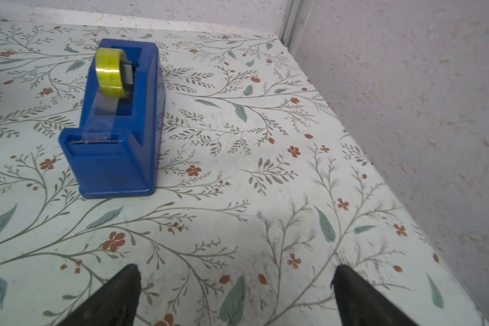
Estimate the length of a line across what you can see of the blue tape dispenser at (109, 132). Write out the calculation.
Actual size ≈ 15.7 cm
Opposite edges: (102, 197), (120, 40)
Size in the image = √((120 − 102)² + (197 − 40)²) = 158 px
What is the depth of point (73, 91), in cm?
25.9
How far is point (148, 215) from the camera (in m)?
0.18
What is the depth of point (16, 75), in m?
0.26
